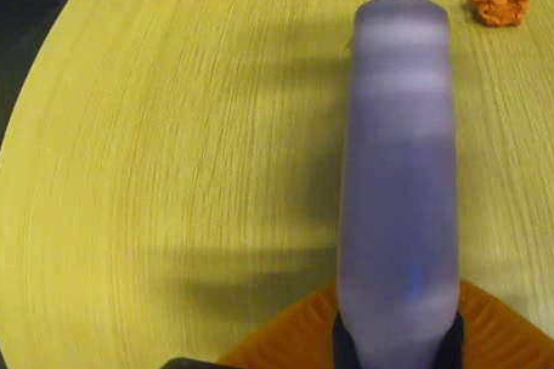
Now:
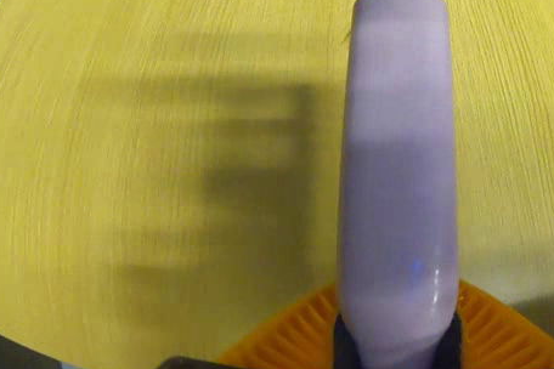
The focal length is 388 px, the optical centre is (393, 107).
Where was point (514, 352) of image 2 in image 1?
on the gripper
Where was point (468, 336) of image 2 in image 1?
on the gripper
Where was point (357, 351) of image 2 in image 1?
on the gripper
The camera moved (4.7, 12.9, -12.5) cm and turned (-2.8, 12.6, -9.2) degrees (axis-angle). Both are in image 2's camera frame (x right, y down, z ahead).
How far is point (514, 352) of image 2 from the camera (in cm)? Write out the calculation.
Same point in image 1: it moves with the camera, so can't triangulate
Depth: about 8.5 cm
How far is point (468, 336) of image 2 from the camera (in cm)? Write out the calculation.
Same point in image 1: it moves with the camera, so can't triangulate
Depth: about 9.7 cm
